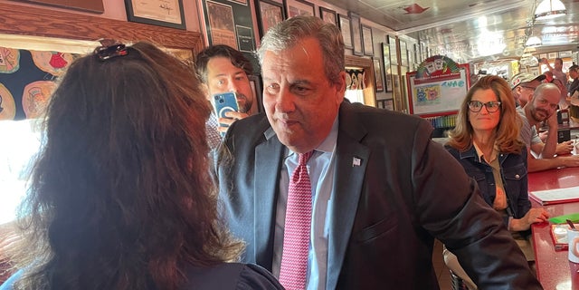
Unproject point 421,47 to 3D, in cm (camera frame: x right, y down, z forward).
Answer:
(265, -196, 804)

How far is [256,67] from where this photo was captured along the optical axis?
10.1 feet

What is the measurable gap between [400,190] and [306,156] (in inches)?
11.9

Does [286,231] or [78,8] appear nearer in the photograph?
[286,231]

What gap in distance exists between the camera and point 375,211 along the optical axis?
113 centimetres

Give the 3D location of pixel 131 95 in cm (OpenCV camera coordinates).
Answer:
(-23, -7, 58)

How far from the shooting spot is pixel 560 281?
50.6 inches

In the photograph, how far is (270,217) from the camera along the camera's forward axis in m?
1.21

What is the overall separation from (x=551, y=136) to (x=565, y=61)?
50.1 ft

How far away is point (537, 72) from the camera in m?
13.4

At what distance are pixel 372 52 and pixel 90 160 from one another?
16.8 feet

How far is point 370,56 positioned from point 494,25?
3.41 meters

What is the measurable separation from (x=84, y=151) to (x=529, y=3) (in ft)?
21.1

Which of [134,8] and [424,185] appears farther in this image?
[134,8]

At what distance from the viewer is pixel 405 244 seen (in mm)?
1157

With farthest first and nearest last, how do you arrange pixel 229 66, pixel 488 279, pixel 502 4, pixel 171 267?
pixel 502 4 > pixel 229 66 > pixel 488 279 > pixel 171 267

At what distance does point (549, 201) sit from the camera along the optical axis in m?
2.13

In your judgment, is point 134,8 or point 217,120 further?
point 134,8

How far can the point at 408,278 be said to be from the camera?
117cm

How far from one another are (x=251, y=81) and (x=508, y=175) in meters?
1.81

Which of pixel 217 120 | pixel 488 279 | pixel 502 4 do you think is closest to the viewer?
pixel 488 279

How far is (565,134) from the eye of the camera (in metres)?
4.39

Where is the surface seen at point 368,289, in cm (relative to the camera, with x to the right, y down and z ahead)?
(22, 41, 112)
